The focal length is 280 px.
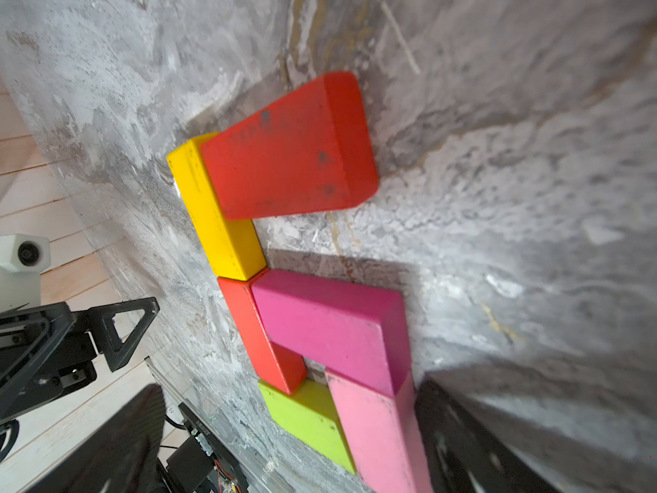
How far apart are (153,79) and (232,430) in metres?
0.351

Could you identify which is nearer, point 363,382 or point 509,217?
point 509,217

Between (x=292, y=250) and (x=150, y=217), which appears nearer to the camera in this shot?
(x=292, y=250)

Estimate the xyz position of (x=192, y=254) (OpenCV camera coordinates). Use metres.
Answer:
(-0.095, 0.005, 0.181)

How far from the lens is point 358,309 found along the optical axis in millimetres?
88

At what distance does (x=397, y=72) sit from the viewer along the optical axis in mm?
65

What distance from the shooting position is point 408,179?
2.94 inches

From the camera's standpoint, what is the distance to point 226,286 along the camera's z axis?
0.134 metres

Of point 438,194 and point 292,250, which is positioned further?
point 292,250

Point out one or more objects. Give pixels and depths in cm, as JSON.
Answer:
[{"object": "lime green brick", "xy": [306, 418], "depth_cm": 14.1}, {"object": "scuffed red brick", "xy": [290, 149], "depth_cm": 7.3}, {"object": "flat rectangular yellow brick", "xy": [217, 213], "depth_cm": 11.0}, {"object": "magenta brick", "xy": [328, 324], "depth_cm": 9.6}, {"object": "light pink brick", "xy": [380, 430], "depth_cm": 10.5}]

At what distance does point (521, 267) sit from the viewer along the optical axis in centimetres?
6.9

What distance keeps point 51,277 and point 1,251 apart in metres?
0.406

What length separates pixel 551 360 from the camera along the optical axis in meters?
0.074

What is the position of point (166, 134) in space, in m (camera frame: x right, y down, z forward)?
(-0.086, -0.056, 0.136)

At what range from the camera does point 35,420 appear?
1.618ft

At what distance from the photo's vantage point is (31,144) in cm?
44.6

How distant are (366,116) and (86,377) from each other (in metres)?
0.330

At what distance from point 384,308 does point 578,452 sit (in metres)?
0.057
